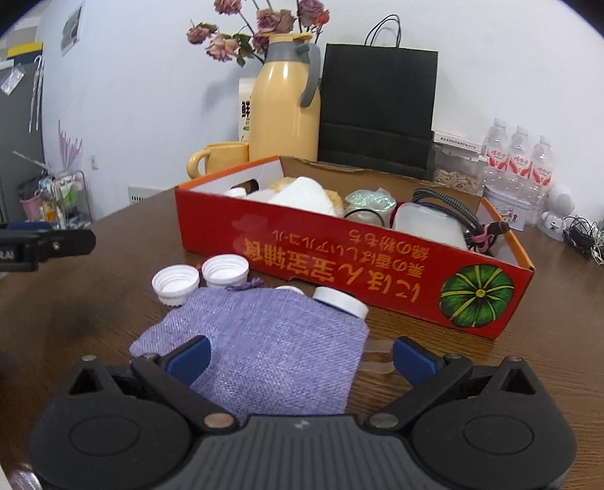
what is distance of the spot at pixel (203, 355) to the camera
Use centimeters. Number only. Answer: 12.2
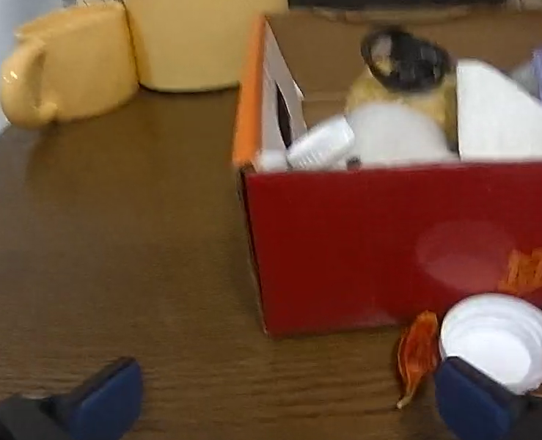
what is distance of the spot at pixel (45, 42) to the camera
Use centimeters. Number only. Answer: 37.7
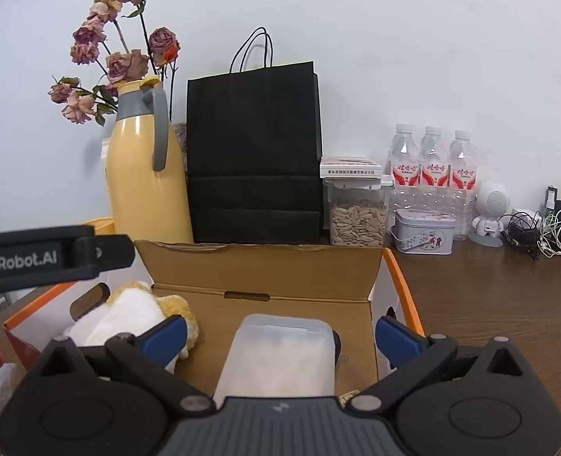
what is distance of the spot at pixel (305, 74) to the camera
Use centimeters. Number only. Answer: 43.6
